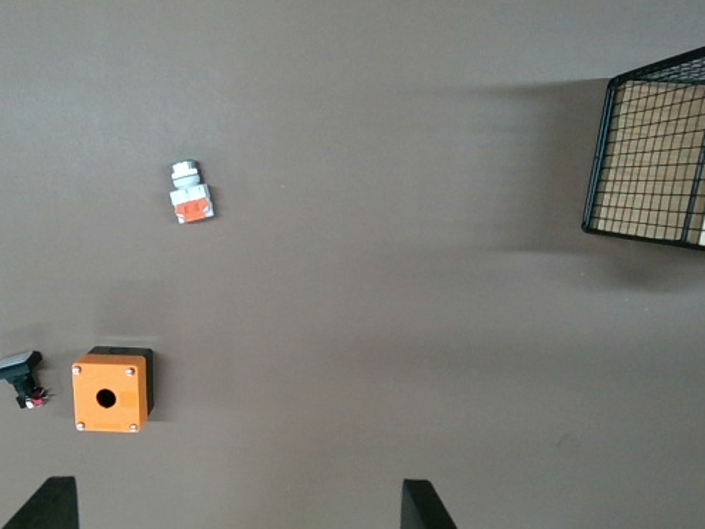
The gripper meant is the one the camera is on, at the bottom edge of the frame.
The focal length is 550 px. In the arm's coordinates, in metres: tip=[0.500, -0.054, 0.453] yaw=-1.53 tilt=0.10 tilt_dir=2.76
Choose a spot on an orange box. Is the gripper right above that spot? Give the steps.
Orange box: at (114, 377)
Where the gripper would land: (280, 285)
Offset right in the image: about -0.178 m
Offset up in the image: about -0.087 m
Image right, in the arm's axes = (cos(yaw), sin(yaw)) = (cos(-1.53), sin(-1.53)) = (0.041, -0.999)
Image up, in the arm's axes = (-sin(yaw), cos(yaw)) = (0.999, 0.041)
Move = offset right * image right + offset up * image up = -0.178 * (0.041, -0.999) + (-0.087) * (0.999, 0.041) = (-0.094, 0.174) m
New position = tip + move = (0.500, -0.054) + (-0.094, 0.174) = (0.406, 0.120) m
Distance to move = sqrt((-0.094)^2 + 0.174^2) = 0.198 m
Lined up (within 0.02 m)? 0.198 >= 0.02, so no
